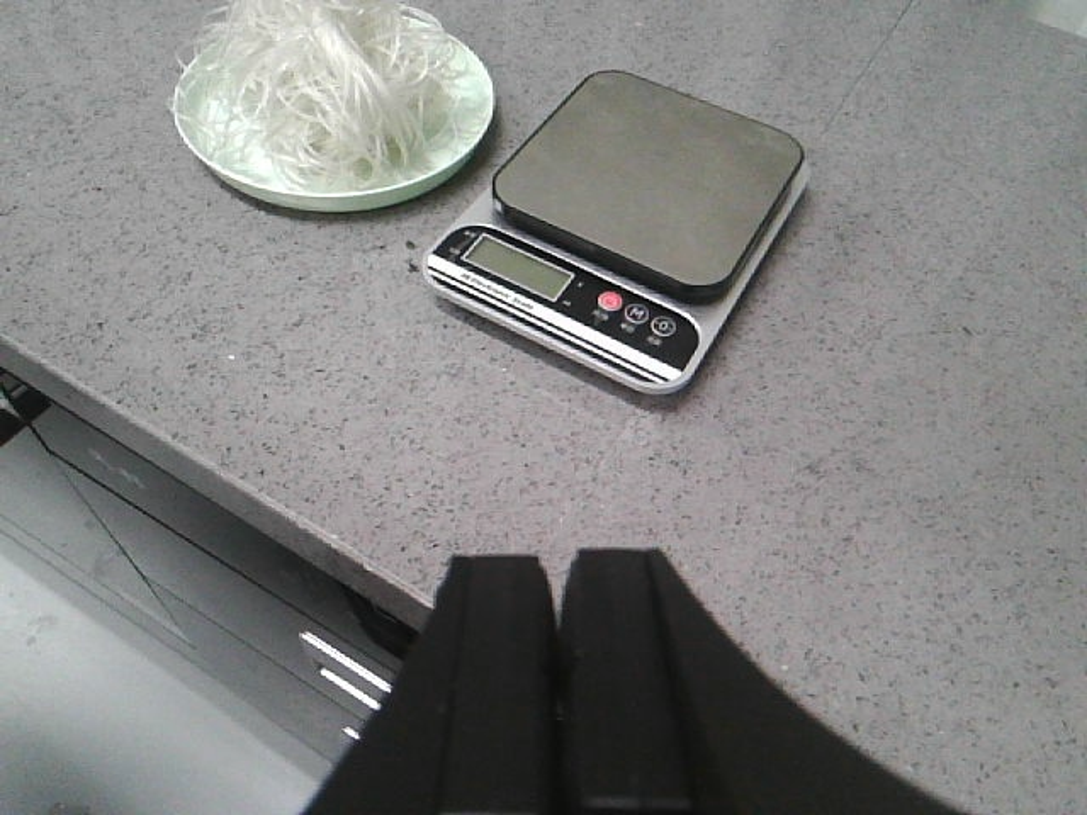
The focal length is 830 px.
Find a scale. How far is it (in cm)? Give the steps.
Pixel: (613, 245)
Edges: (512, 155), (743, 289)
Span in the image = √((743 - 512)² + (289 - 155)²) = 267 px
Physical span ≈ 14.1 cm
Depth = focal length · physical span / span in the image = 830 · 14.1 / 267 = 43.8 cm
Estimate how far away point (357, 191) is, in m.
0.462
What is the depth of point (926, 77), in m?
0.594
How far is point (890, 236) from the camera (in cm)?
48.9
